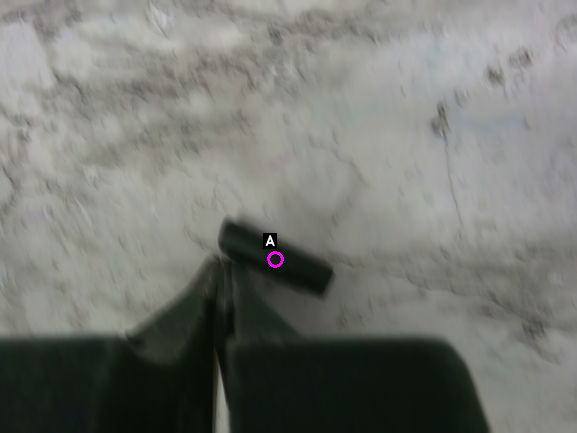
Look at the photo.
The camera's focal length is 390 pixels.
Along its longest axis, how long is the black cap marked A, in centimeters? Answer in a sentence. The longest side of the black cap marked A is approximately 4 centimetres.
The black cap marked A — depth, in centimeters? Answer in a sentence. The depth of the black cap marked A is 14 centimetres.
